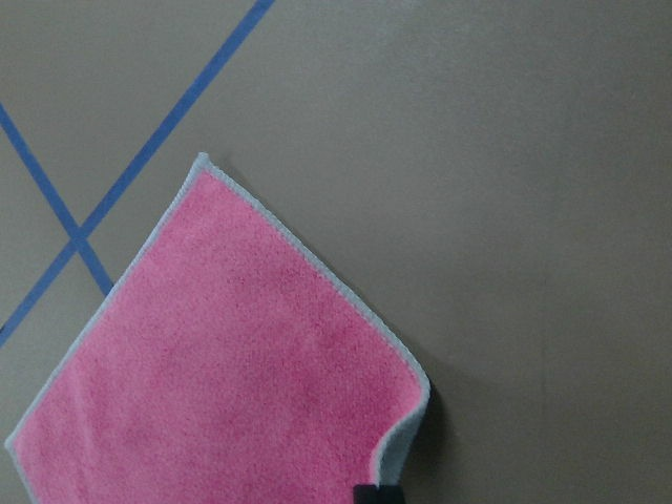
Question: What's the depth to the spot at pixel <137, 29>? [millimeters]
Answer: 311 millimeters

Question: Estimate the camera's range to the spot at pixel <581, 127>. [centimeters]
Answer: 20.1 centimeters

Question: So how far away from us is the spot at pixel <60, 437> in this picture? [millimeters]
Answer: 298 millimeters

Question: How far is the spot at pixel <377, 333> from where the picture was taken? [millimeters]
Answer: 225 millimeters

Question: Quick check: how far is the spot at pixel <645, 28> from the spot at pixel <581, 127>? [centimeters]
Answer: 4.6 centimeters

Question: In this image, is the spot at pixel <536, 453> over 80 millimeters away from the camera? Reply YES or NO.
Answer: YES

